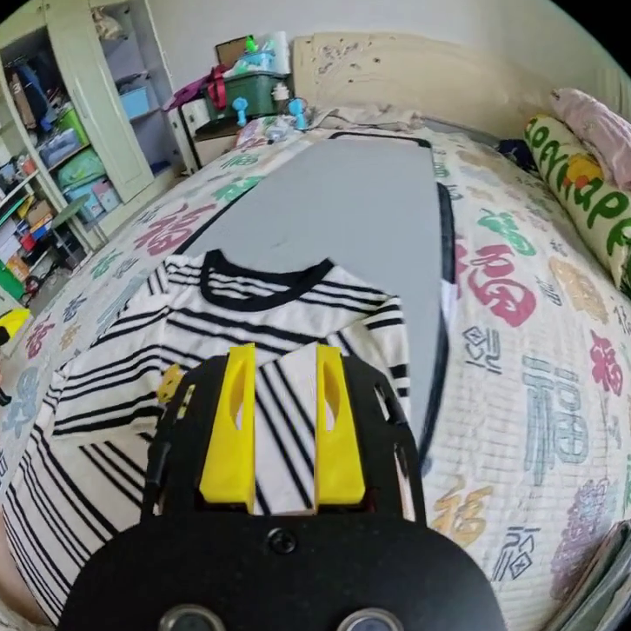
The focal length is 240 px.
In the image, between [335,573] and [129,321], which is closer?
[335,573]

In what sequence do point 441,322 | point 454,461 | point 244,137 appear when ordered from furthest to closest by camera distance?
1. point 244,137
2. point 441,322
3. point 454,461

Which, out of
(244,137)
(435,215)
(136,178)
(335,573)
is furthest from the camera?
(136,178)

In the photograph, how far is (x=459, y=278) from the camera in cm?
44.1

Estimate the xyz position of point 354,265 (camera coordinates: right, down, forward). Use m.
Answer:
(0.070, -0.091, 0.444)

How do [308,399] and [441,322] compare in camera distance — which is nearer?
[308,399]

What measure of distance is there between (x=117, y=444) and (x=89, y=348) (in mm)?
260

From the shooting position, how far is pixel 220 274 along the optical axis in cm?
45.7

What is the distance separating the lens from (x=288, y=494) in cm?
22.1

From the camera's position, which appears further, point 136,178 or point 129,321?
point 136,178

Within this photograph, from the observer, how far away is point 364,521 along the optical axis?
4.3 cm

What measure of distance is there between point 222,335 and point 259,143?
136.3 centimetres

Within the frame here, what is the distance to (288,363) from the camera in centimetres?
32.2

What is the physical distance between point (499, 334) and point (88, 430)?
2.366ft

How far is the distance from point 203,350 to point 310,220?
383 millimetres

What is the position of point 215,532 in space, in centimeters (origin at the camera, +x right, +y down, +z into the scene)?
(-2.1, 4.7, 3.7)

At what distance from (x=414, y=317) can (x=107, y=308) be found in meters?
0.667

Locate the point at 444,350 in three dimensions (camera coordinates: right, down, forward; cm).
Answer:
(19.0, 4.5, 33.4)

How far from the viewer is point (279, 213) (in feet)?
1.971

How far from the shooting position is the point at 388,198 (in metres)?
0.619

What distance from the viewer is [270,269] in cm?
45.5

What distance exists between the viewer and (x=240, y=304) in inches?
15.41

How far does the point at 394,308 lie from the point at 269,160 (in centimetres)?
93.8
